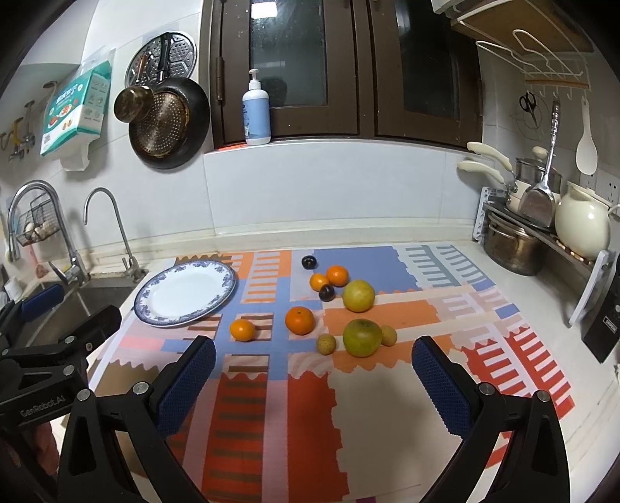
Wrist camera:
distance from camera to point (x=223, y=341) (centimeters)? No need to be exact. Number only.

32

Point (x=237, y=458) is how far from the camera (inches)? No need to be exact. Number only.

7

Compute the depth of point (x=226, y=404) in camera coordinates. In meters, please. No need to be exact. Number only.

0.23

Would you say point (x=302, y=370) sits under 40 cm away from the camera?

Yes

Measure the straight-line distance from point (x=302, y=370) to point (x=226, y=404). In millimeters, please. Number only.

101

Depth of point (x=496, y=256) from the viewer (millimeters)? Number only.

472

